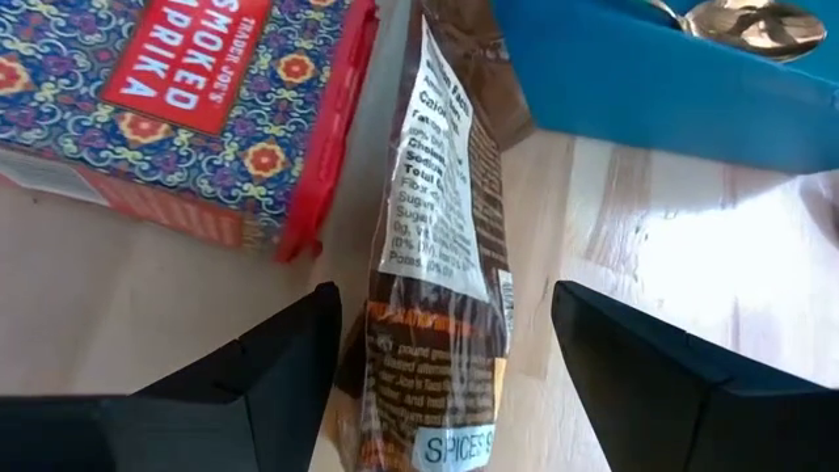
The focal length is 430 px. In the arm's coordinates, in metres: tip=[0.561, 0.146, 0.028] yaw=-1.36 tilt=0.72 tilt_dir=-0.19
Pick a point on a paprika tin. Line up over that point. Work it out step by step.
Paprika tin: at (172, 106)
Spot straight below the gripper: (458, 306)
Offset right in the picture ≈ -0.067 m
Offset up in the picture ≈ 0.034 m
Picture right, in the arm's axes = (cos(yaw), sin(yaw)) = (cos(-1.36), sin(-1.36)) = (0.209, -0.978)
Picture up, in the arm's axes = (-sin(yaw), cos(yaw)) = (0.978, 0.209)
Move = offset right × picture right + offset up × picture up = -0.067 × (0.209, -0.978) + 0.034 × (0.978, 0.209) = (0.019, 0.073) m
New position = tip + move = (0.561, 0.146) + (0.019, 0.073) = (0.580, 0.219) m
Length of the move = √(0.019² + 0.073²) = 0.075 m
Lined up to begin with (within 0.02 m)? 0.075 ≥ 0.02, so no
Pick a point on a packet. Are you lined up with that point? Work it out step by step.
Packet: at (439, 262)
Spot straight below the gripper: (458, 306)
Offset right in the picture ≈ -0.012 m
Offset up in the picture ≈ 0.008 m
Picture right, in the arm's axes = (cos(yaw), sin(yaw)) = (cos(-1.36), sin(-1.36)) = (0.209, -0.978)
Picture up, in the arm's axes = (-sin(yaw), cos(yaw)) = (0.978, 0.209)
Move = offset right × picture right + offset up × picture up = -0.012 × (0.209, -0.978) + 0.008 × (0.978, 0.209) = (0.005, 0.013) m
New position = tip + move = (0.561, 0.146) + (0.005, 0.013) = (0.566, 0.159) m
Length of the move = √(0.005² + 0.013²) = 0.014 m
Lined up (within 0.02 m)? 0.014 < 0.02, so yes
